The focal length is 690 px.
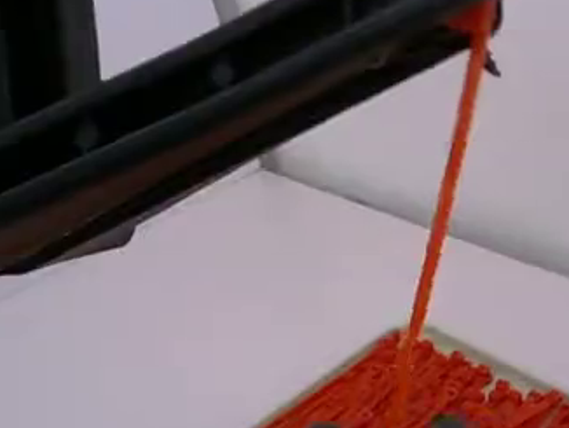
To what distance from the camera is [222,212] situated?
854mm

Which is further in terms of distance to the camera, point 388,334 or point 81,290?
point 81,290

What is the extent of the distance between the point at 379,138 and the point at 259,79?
69.0cm

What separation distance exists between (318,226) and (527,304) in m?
0.27

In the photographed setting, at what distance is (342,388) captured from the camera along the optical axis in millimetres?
499

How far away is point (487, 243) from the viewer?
67.6 cm

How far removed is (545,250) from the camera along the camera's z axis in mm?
614

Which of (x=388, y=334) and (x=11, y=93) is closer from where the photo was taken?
(x=11, y=93)

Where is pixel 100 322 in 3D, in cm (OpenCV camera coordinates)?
(-17.5, 10.4, 69.3)

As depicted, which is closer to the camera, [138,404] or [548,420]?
[548,420]

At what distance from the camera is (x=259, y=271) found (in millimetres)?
705

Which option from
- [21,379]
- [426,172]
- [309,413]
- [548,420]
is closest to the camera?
[548,420]

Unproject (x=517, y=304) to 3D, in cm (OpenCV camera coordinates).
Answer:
(19.6, 7.7, 55.8)

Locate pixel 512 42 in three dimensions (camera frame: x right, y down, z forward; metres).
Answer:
(0.189, -0.143, 0.549)

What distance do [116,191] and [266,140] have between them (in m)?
0.02

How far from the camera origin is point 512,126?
58.7cm

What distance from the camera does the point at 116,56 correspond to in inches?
31.27

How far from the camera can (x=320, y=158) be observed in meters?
0.86

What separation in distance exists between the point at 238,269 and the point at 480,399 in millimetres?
322

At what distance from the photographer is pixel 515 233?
63.7 cm

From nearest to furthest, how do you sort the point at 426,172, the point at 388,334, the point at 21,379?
the point at 388,334, the point at 21,379, the point at 426,172

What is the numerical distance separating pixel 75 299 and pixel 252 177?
287mm

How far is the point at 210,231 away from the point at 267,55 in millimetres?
749
